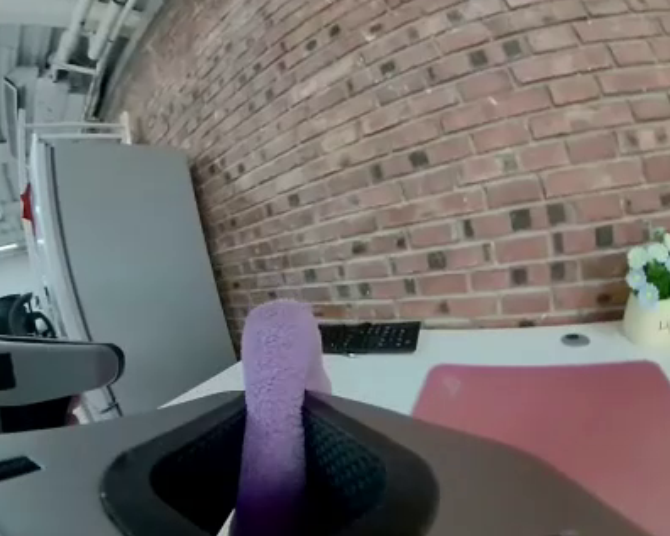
1. Compute the depth of the cloth located at x=274, y=467 in camera coordinates.
(A) 8.1 cm
(B) 3.9 cm
A
2. Quick one: how much further out is the spot at pixel x=134, y=117 than the spot at pixel x=224, y=384?
(A) 58.0 cm
(B) 98.6 cm
A
3. Check whether the spot at pixel x=444, y=310 lies at a greater depth than the spot at pixel x=345, y=264.
(A) Yes
(B) No
B
4. How far is the spot at pixel x=129, y=217 from me, looking through this camera?
(A) 62.0 cm
(B) 115.9 cm
A
5. Would you say the spot at pixel x=425, y=388 or the spot at pixel x=239, y=191 is farther from the camera?
(A) the spot at pixel x=239, y=191
(B) the spot at pixel x=425, y=388
A
